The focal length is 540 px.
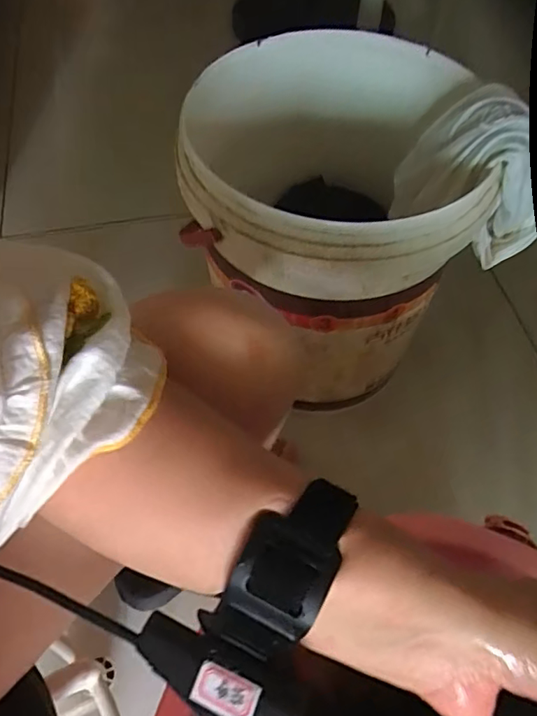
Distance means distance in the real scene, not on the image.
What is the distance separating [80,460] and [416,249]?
1.126 ft

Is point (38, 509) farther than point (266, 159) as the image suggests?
No

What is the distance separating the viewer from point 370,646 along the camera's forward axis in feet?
0.672

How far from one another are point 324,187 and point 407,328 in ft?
0.835

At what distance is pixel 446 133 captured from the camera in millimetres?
519

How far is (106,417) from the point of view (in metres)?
0.216

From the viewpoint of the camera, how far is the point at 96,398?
0.211 m

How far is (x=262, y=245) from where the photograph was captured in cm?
45.9

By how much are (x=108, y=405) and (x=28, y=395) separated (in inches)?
1.23

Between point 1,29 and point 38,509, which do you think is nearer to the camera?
point 38,509

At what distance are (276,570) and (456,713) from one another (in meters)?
0.094

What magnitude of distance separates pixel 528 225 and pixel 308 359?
10.45 inches

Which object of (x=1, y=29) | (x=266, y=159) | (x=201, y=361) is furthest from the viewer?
(x=1, y=29)

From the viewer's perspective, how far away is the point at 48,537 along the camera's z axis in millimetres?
285

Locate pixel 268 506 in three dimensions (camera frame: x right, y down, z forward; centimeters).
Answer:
(0.0, 5.9, 21.3)

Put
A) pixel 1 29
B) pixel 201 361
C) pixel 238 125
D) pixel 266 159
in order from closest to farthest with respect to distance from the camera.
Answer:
pixel 201 361, pixel 238 125, pixel 266 159, pixel 1 29

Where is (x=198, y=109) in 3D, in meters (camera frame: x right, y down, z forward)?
(-0.073, -0.256, 0.555)

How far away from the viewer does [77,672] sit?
1.524 ft

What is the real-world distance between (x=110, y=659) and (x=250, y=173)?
22.51 inches

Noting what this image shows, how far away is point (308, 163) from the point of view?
69.0cm

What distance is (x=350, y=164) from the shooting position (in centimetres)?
70.3

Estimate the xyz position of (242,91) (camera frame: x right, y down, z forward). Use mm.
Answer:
(-28, -280, 566)
